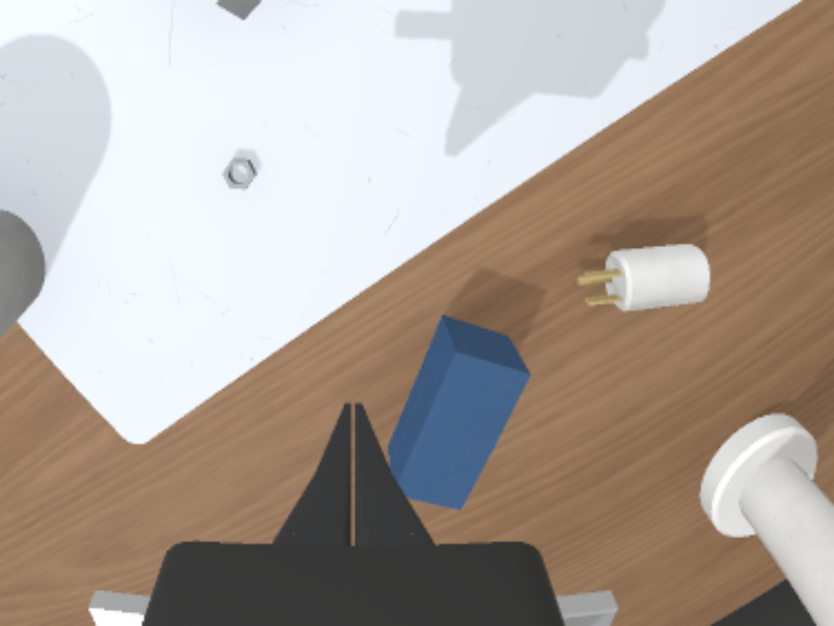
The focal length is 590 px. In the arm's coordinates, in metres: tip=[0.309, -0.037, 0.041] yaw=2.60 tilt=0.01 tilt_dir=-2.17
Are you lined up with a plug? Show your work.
Plug: at (651, 278)
Going straight down, the gripper lands at: (353, 290)
Error right in the image ≈ 0.136 m
Error up in the image ≈ 0.018 m
Image right, in the arm's axes = (cos(yaw), sin(yaw)) = (cos(2.60), sin(2.60)) = (-0.857, 0.516)
Image up, in the arm's axes = (-sin(yaw), cos(yaw)) = (-0.516, -0.857)
Move = error right × image right + error up × image up = 0.136 × (-0.857, 0.516) + 0.018 × (-0.516, -0.857) = (-0.126, 0.055) m
New position = tip + move = (0.309, -0.037) + (-0.126, 0.055) = (0.183, 0.018) m
Distance to move = √((-0.126)² + 0.055²) = 0.137 m
Lined up (within 0.02 m)? 0.137 ≥ 0.02, so no
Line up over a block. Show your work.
Block: at (455, 411)
Going straight down, the gripper lands at: (353, 290)
Error right in the image ≈ 0.045 m
Error up in the image ≈ -0.043 m
Image right, in the arm's axes = (cos(yaw), sin(yaw)) = (cos(2.60), sin(2.60)) = (-0.857, 0.516)
Image up, in the arm's axes = (-sin(yaw), cos(yaw)) = (-0.516, -0.857)
Move = error right × image right + error up × image up = 0.045 × (-0.857, 0.516) + (-0.043) × (-0.516, -0.857) = (-0.016, 0.060) m
New position = tip + move = (0.309, -0.037) + (-0.016, 0.060) = (0.293, 0.023) m
Distance to move = √((-0.016)² + 0.060²) = 0.062 m
Lined up already (within 0.02 m)? 0.062 ≥ 0.02, so no
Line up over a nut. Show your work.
Nut: at (229, 176)
Going straight down, the gripper lands at: (353, 290)
Error right in the image ≈ -0.055 m
Error up in the image ≈ 0.057 m
Image right, in the arm's axes = (cos(yaw), sin(yaw)) = (cos(2.60), sin(2.60)) = (-0.857, 0.516)
Image up, in the arm's axes = (-sin(yaw), cos(yaw)) = (-0.516, -0.857)
Move = error right × image right + error up × image up = -0.055 × (-0.857, 0.516) + 0.057 × (-0.516, -0.857) = (0.018, -0.077) m
New position = tip + move = (0.309, -0.037) + (0.018, -0.077) = (0.327, -0.114) m
Distance to move = √(0.018² + (-0.077)²) = 0.079 m
Lined up already (within 0.02 m)? 0.079 ≥ 0.02, so no
